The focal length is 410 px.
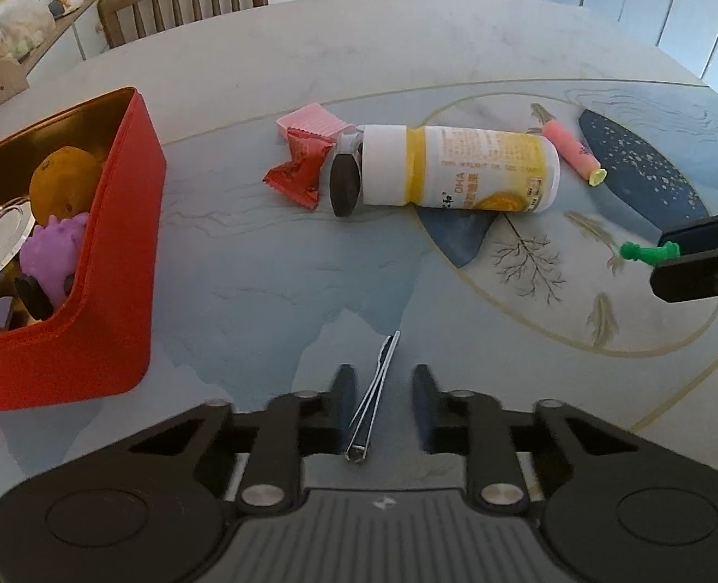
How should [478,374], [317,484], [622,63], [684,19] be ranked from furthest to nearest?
[684,19], [622,63], [478,374], [317,484]

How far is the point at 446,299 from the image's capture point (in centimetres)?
19.5

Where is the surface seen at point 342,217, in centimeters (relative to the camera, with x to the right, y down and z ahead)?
(-0.9, -3.8, 20.9)

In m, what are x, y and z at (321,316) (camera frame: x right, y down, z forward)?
(-0.017, 0.012, 0.191)

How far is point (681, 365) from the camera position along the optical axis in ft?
0.547

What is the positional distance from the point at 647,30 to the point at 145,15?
237.9 cm

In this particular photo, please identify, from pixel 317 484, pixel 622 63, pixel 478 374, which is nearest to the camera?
pixel 317 484

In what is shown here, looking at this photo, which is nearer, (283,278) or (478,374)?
(478,374)

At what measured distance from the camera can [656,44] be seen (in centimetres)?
148.3

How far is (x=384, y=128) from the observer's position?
0.200 metres

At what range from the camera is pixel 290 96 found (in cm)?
30.2

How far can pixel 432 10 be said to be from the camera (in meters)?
0.426

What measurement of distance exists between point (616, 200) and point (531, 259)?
0.319 ft

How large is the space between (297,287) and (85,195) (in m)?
0.137

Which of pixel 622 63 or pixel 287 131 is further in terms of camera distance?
pixel 622 63

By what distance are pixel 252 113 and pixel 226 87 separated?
6.1 cm

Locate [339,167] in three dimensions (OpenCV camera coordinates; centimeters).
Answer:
(-1.0, -6.2, 19.8)

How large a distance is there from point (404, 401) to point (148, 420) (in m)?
0.117

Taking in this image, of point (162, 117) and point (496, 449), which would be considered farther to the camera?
point (162, 117)

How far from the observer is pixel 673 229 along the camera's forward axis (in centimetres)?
13.4

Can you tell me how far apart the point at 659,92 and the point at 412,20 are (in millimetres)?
310

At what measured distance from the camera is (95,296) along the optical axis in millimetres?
137

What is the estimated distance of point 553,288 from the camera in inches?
7.74
